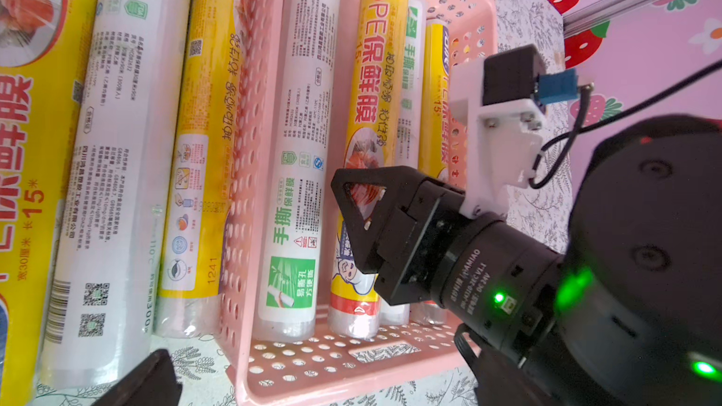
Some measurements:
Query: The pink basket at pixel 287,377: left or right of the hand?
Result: Left
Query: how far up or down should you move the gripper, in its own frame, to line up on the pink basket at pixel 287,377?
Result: Down by 0.095 m
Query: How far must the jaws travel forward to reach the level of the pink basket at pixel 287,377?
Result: ~0.055 m
